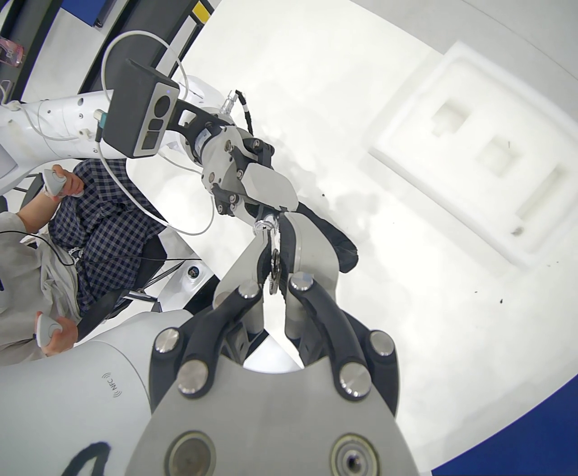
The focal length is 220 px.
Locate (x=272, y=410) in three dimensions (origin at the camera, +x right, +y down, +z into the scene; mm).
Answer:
(-2, 45, 52)

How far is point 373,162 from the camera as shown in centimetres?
38.5

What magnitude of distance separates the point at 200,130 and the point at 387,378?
279 millimetres

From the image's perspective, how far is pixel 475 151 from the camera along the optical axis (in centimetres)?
30.9

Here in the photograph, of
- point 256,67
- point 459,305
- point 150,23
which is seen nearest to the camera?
point 459,305

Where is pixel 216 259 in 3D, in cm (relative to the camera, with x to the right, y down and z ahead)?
(-15.3, 6.9, 50.1)

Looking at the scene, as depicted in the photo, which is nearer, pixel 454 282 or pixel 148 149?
pixel 148 149

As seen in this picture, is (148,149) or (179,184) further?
(179,184)

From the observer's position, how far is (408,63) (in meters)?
0.35

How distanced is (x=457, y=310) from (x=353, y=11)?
582 millimetres

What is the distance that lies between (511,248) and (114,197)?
2.902 feet

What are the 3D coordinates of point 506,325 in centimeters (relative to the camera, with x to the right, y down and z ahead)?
(38.3, 16.2, 33.3)

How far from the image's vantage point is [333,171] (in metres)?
0.41

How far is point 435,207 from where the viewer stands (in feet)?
1.18

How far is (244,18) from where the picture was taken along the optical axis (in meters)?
0.45

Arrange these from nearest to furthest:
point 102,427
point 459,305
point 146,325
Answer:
point 102,427, point 459,305, point 146,325

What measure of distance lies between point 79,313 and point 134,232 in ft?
1.04

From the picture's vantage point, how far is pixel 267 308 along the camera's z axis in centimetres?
47.0

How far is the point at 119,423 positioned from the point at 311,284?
388 millimetres

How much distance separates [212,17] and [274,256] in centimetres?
63.7

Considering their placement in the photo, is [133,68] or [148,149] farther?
[148,149]

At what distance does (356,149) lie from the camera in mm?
392

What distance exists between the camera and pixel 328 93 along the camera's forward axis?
401 millimetres
